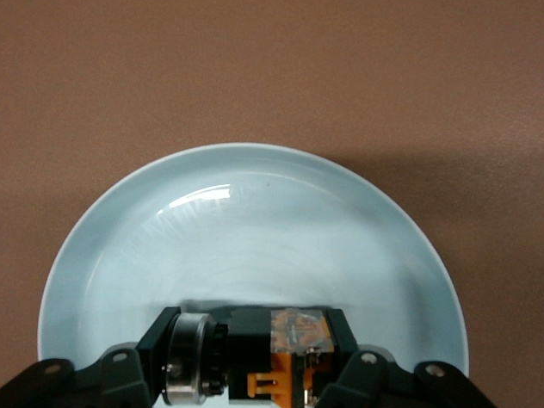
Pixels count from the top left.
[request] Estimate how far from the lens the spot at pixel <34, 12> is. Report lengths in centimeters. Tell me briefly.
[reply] The depth of the spot at pixel <34, 12> is 16.0 centimeters.
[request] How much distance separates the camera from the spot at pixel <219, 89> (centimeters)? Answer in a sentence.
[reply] From the viewpoint of this photo, the spot at pixel <219, 89> is 15.5 centimeters away.
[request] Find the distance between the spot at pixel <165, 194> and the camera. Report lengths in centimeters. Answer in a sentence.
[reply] Looking through the camera, the spot at pixel <165, 194> is about 14.8 centimeters away.
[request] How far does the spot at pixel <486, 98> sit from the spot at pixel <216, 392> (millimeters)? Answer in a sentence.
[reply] The distance of the spot at pixel <216, 392> from the spot at pixel <486, 98> is about 164 millimeters.
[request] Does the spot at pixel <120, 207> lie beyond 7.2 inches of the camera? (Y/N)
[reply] N
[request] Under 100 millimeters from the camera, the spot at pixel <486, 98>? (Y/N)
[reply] N
